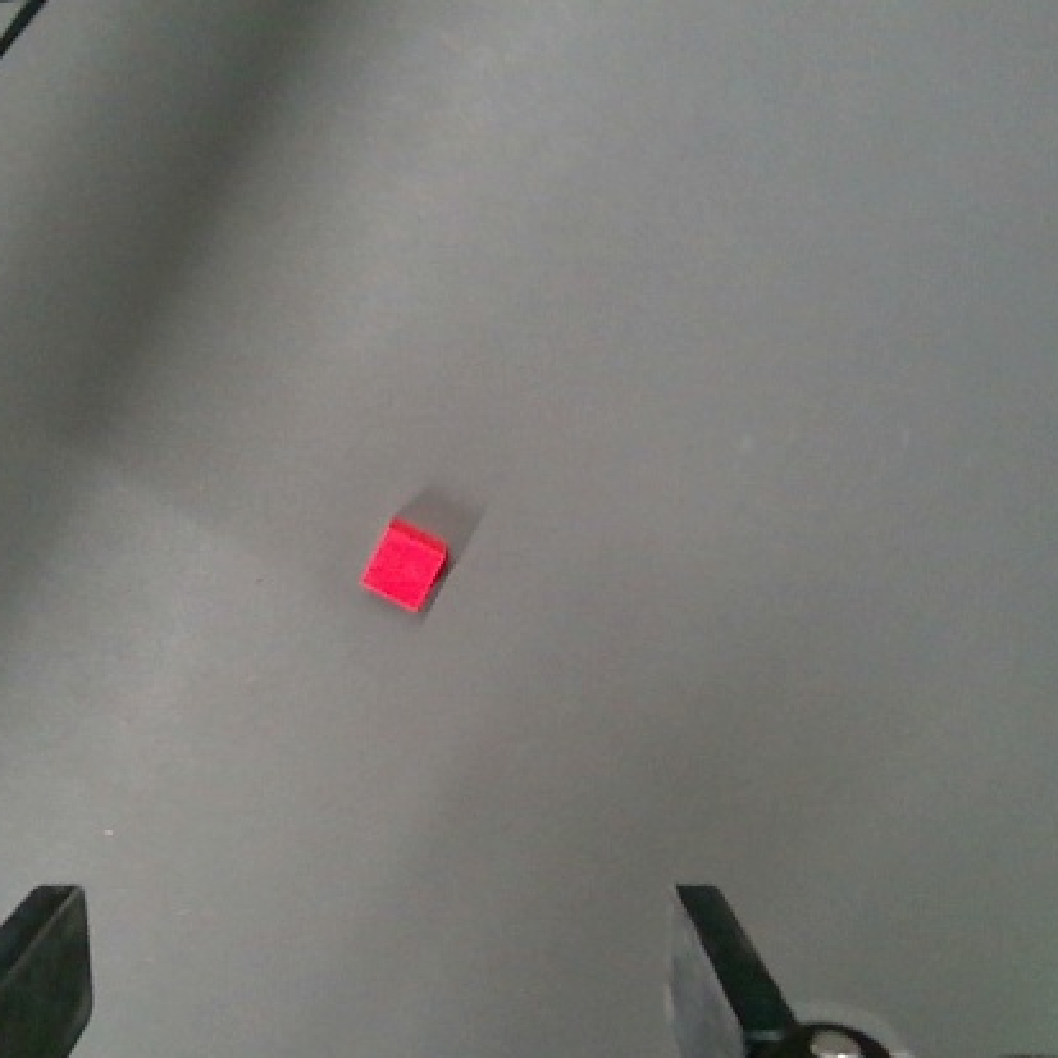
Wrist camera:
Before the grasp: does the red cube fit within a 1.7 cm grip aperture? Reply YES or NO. NO
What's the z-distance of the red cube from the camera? 53.9 cm
